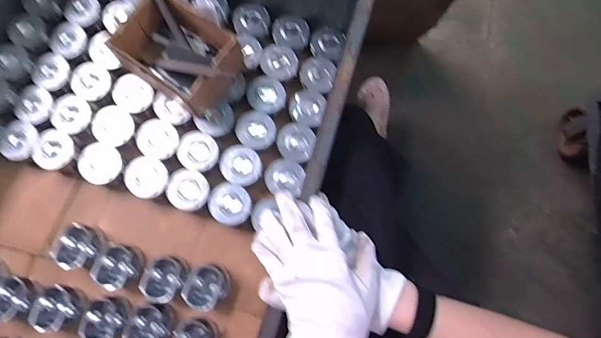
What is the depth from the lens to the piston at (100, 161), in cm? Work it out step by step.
Opposite edges: (77, 163), (123, 163)
Physical span across the view ≈ 9.0 cm
Span in pixels = 123 - 77 = 46 px
Focal length ≈ 370 px
Distance = focal length × physical span / span in pixels = 370 × 9.0 / 46 = 72.4 cm
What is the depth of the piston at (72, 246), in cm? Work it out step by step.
Opposite edges: (92, 228), (61, 268)
Physical span across the view ≈ 9.6 cm
Span in pixels = √((92 - 61)² + (268 - 228)²) = 51 px
Distance = focal length × physical span / span in pixels = 370 × 9.6 / 51 = 69.6 cm
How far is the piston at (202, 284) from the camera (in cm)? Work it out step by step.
Opposite edges: (181, 288), (230, 288)
Physical span across the view ≈ 8.9 cm
Span in pixels = 230 - 181 = 49 px
Distance = focal length × physical span / span in pixels = 370 × 8.9 / 49 = 67.2 cm
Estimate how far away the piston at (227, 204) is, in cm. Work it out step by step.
Opposite edges: (207, 204), (252, 204)
Physical span across the view ≈ 8.6 cm
Span in pixels = 252 - 207 = 45 px
Distance = focal length × physical span / span in pixels = 370 × 8.6 / 45 = 70.7 cm
